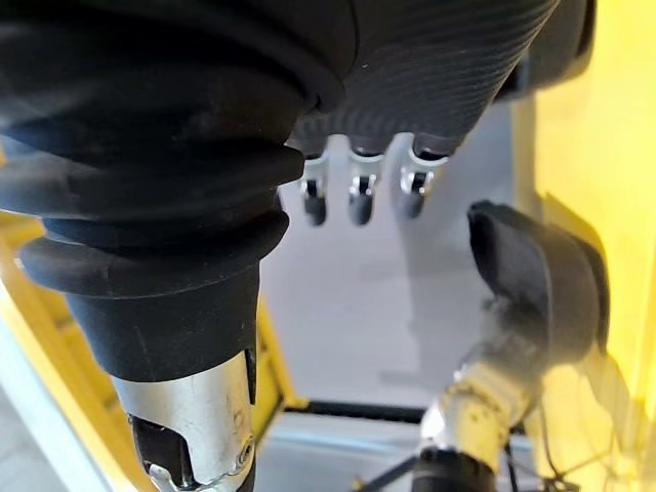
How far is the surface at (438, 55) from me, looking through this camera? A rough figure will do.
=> 3 in.
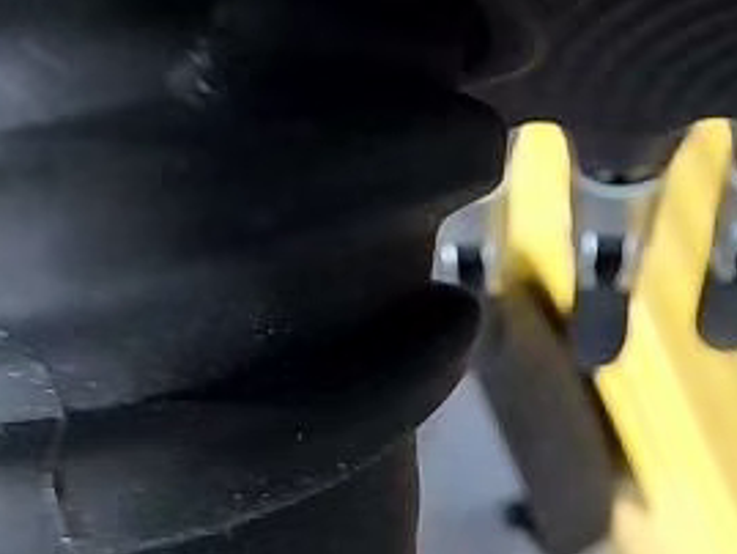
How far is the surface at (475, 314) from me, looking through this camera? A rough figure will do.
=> 3 in.
